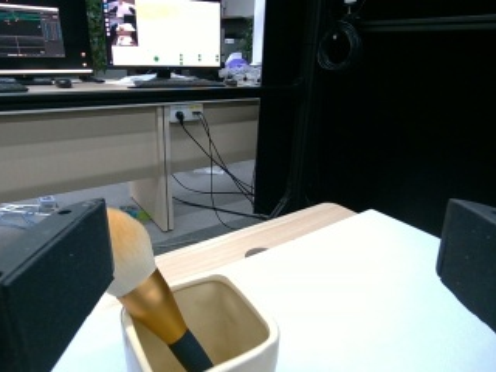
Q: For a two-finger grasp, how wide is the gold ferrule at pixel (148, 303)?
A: About 23 mm.
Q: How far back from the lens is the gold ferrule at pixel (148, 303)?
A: 204 mm from the camera.
